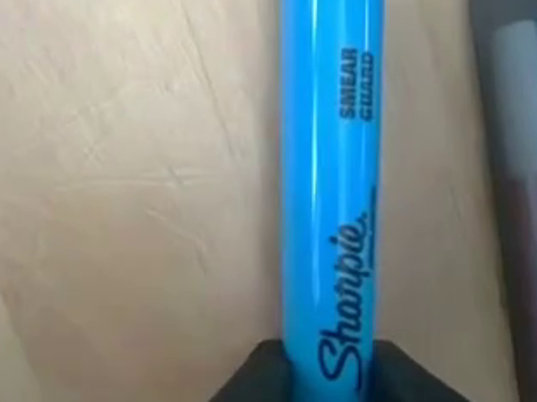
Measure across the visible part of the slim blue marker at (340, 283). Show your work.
Real size ≈ 1.5 cm
Endpoints: (283, 283), (374, 284)
Apparent size = √((374 − 283)² + (284 − 283)²) = 91 px
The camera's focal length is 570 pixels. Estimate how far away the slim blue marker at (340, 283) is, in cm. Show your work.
Depth = focal length × real size ÷ apparent size = 570 × 1.5 ÷ 91 = 9.4 cm
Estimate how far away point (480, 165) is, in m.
0.101
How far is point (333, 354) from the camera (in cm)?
8.9
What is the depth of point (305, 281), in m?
0.089
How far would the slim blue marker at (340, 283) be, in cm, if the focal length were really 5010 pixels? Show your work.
Depth = focal length × real size ÷ apparent size = 5010 × 1.5 ÷ 91 = 82.6 cm
